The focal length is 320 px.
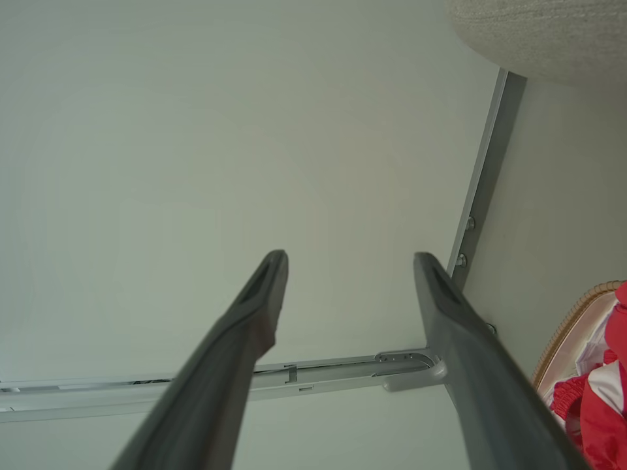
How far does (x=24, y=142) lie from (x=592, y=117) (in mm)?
950

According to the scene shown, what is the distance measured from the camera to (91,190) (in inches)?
24.54

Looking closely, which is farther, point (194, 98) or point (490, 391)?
point (194, 98)

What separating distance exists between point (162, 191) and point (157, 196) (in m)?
0.015

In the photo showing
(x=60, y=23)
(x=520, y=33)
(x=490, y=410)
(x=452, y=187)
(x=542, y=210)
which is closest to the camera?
(x=490, y=410)

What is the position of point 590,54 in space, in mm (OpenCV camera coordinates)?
(165, -108, 170)

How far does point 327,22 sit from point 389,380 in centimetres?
79.6

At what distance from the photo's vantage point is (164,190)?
63.9cm

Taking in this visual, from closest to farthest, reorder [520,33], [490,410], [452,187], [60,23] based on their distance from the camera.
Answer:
[490,410] < [520,33] < [60,23] < [452,187]

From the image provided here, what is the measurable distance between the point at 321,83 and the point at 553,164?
1.463ft

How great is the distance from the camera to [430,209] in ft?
2.322

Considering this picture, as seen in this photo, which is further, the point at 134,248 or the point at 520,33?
the point at 134,248

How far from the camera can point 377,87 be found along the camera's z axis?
578mm

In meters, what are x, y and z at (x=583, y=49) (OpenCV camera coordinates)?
(0.162, -0.112, 0.173)

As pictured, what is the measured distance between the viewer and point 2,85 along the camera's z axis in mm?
527

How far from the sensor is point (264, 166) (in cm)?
63.4

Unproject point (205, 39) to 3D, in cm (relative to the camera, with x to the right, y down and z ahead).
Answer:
(-17.5, -31.9, 52.6)

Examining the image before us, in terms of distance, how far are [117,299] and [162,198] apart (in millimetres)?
282

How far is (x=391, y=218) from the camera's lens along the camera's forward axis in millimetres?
713

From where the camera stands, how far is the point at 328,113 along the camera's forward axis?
596mm

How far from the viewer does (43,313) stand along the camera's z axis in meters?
0.746

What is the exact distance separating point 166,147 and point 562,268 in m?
0.747

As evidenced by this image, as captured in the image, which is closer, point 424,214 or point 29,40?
point 29,40
